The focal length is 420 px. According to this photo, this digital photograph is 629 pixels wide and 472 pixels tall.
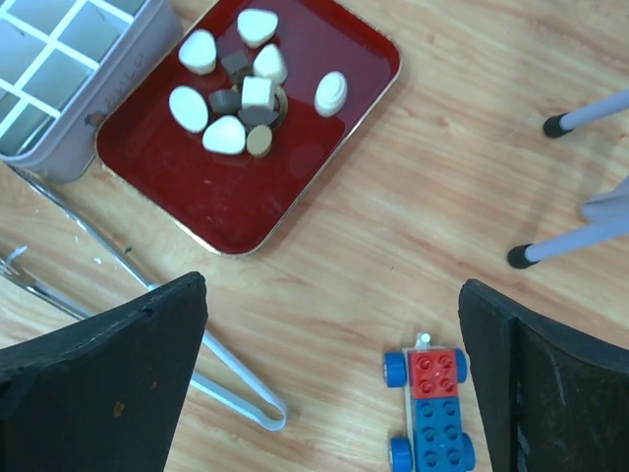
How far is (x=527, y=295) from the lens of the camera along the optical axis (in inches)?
13.65

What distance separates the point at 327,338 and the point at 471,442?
0.437ft

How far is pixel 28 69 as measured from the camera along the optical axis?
33.2 centimetres

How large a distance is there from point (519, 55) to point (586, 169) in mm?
124

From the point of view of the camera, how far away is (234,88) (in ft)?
1.229

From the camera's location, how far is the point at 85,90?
0.321m

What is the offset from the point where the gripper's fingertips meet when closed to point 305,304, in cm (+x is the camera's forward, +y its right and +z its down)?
(20.0, -1.3, 3.9)

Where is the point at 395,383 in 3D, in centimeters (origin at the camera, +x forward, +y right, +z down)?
(31.8, 6.2, 11.3)

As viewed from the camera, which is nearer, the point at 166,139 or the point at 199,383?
the point at 199,383

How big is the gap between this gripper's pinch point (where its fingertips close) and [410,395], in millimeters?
200

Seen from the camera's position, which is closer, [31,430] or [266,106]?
[31,430]

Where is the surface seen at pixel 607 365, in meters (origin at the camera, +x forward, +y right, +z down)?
(0.064, 0.048, 0.021)

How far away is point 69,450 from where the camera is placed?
80 mm

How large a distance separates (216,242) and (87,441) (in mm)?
272

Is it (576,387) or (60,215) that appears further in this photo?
(60,215)

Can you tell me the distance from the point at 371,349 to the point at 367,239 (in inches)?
3.58

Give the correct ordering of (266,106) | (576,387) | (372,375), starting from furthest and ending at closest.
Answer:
(266,106) → (372,375) → (576,387)

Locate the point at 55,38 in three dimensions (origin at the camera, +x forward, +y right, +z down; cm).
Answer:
(33.5, -19.7, -15.0)

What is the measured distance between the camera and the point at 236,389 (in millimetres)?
339

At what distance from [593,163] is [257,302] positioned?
325 mm

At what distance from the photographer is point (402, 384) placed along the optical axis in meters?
0.319

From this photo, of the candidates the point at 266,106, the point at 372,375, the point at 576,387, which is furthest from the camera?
the point at 266,106

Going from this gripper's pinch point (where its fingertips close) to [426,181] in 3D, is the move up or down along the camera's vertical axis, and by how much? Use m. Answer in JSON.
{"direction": "up", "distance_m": 0.065}

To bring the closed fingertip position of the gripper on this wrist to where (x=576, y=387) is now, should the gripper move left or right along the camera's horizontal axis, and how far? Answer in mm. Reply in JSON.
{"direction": "right", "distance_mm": 38}

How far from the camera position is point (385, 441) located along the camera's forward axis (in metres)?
0.331

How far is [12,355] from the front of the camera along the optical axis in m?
0.087

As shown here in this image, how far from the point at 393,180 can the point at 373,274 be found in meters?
0.084
